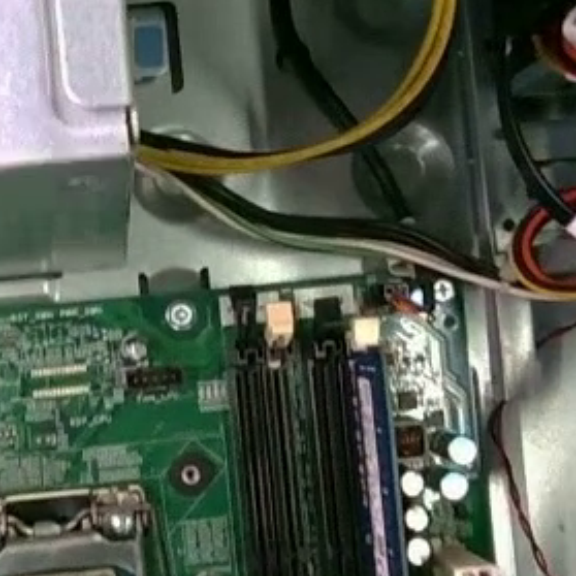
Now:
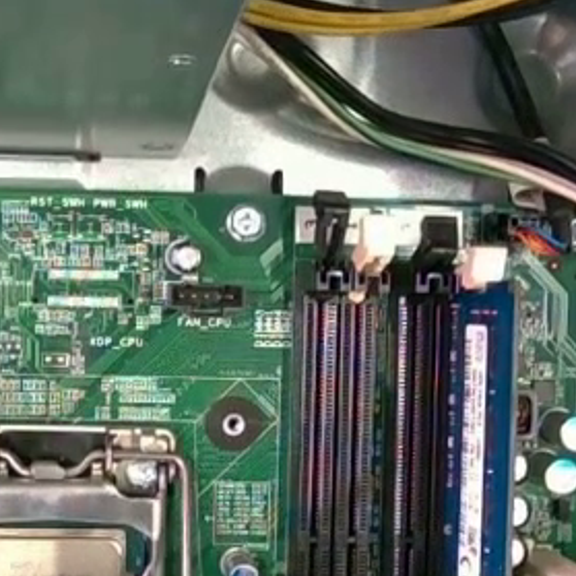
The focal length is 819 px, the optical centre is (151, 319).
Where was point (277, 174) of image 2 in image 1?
[204, 271]
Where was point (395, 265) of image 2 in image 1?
[300, 335]
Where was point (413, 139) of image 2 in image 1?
[303, 233]
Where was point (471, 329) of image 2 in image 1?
[360, 381]
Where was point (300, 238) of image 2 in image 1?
[225, 322]
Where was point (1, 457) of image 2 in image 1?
[9, 522]
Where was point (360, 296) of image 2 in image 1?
[276, 363]
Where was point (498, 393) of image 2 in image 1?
[382, 430]
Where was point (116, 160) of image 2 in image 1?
[75, 275]
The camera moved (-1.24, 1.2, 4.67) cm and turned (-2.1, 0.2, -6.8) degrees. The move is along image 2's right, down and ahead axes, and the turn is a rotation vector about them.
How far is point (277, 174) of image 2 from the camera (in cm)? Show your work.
Match in image 1: (204, 271)
Lens distortion: small
With the camera's turn undone = (204, 271) rotated by (2.1, -0.2, 6.8) degrees = (208, 247)
Disparity in y = 247 - 174 = 73 px
Pixels from centre = 247 - 319 = -72 px
Depth = (focal length × move down - pixels from centre × move ahead) / disparity = (819 × 1.2 - (-72) × 4.67) / 73 = (982.8 - (-336.24)) / 73 = 1319.04 / 73 = 18.1 cm
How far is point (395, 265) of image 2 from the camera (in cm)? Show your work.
Match in image 1: (300, 335)
Lens distortion: small
With the camera's turn undone = (300, 335) rotated by (2.1, -0.2, 6.8) degrees = (296, 322)
Disparity in x = 296 - 395 = -99 px
Pixels from centre = 296 - 151 = 145 px
Depth = (focal length × move right - pixels from centre × move ahead) / disparity = (819 × (-1.24) - 145 × 4.67) / (-99) = (-1015.56 - 677.15) / (-99) = -1692.71 / (-99) = 17.1 cm
